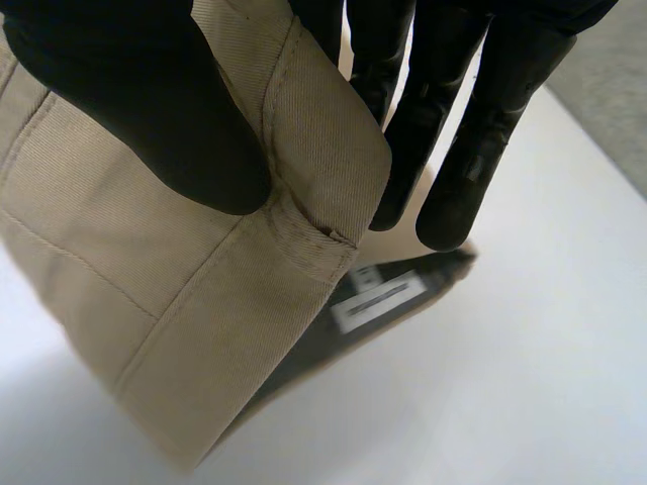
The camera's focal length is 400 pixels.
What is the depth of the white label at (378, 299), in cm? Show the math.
Physical size ≈ 1.7 cm
Opposite edges: (373, 288), (385, 312)
Size in the image = √((385 - 373)² + (312 - 288)²) = 27 px
Distance = focal length × physical size / size in the image = 400 × 1.7 / 27 = 25.2 cm
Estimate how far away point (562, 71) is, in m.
0.590
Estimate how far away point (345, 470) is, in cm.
19.0
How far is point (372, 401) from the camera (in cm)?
21.4
